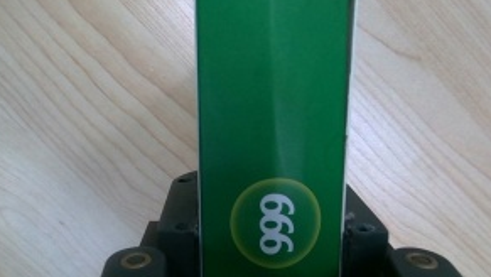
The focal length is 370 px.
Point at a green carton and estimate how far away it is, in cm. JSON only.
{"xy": [274, 24], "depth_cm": 6.8}
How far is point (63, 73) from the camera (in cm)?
19.5
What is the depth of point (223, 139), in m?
0.072
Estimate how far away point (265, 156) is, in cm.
7.2
